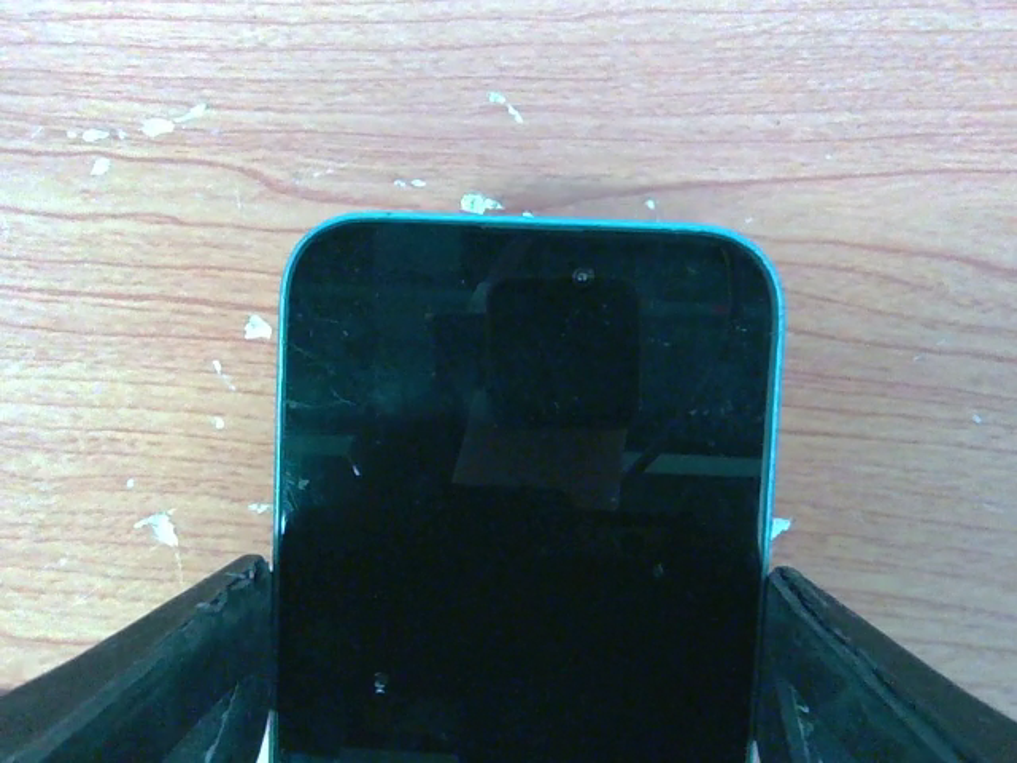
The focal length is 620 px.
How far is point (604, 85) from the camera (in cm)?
14.4
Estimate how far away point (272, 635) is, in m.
0.094
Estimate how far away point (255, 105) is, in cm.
14.9
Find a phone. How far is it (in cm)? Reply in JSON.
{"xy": [528, 404], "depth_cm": 8.5}
